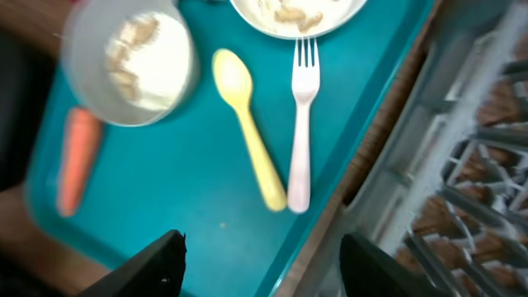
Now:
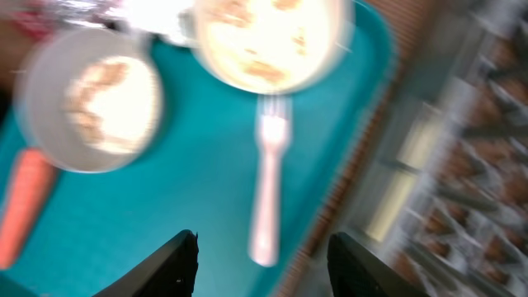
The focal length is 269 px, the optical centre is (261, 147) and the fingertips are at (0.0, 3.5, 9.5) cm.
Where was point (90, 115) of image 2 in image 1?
[129, 74]
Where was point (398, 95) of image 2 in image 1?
[436, 31]
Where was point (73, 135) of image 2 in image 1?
[114, 94]
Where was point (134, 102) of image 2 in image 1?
[167, 59]
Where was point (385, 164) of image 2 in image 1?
[424, 110]
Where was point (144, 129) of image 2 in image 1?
[178, 85]
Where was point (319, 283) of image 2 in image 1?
[352, 226]
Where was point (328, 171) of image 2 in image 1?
[362, 121]
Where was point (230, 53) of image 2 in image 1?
[259, 0]
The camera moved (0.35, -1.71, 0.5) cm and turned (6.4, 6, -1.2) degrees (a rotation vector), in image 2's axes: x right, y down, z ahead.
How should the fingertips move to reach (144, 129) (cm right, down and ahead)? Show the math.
Match in image 1: (178, 85)
Lens distortion: small
Without the rotation = (178, 85) rotated by (-6.4, -6, 1.2) degrees = (149, 112)
Disparity in y = 112 - 129 = -17 px
Pixels from centre = 112 - 147 = -35 px
Depth = (focal length × move down - pixels from centre × move ahead) / disparity = (269 × (-1.71) - (-35) × 0.5) / (-17) = (-459.99 - (-17.5)) / (-17) = -442.49 / (-17) = 26.0 cm
Right of the camera = (x - centre x) × depth / focal length = (144 - 261) × 26.0 / 269 = -11.3 cm
Down from the camera = (y - centre y) × depth / focal length = (129 - 147) × 26.0 / 269 = -1.7 cm
From the fingertips = (right, down, depth) - fingertips = (-11.3, -1.7, 26.0) - (0.0, 3.5, 9.5) = (-11.3, -5.2, 16.5) cm
Between the fingers? no
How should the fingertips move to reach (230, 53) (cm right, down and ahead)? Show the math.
Match in image 1: (259, 0)
Lens distortion: small
Without the rotation = (259, 0) rotated by (-6.4, -6, 1.2) degrees = (234, 36)
Disparity in y = 36 - 53 = -17 px
Pixels from centre = 36 - 147 = -111 px
Depth = (focal length × move down - pixels from centre × move ahead) / disparity = (269 × (-1.71) - (-111) × 0.5) / (-17) = (-459.99 - (-55.5)) / (-17) = -404.49 / (-17) = 23.8 cm
Right of the camera = (x - centre x) × depth / focal length = (230 - 261) × 23.8 / 269 = -2.7 cm
Down from the camera = (y - centre y) × depth / focal length = (53 - 147) × 23.8 / 269 = -8.3 cm
From the fingertips = (right, down, depth) - fingertips = (-2.7, -8.3, 23.8) - (0.0, 3.5, 9.5) = (-2.7, -11.8, 14.3) cm
Between the fingers? no
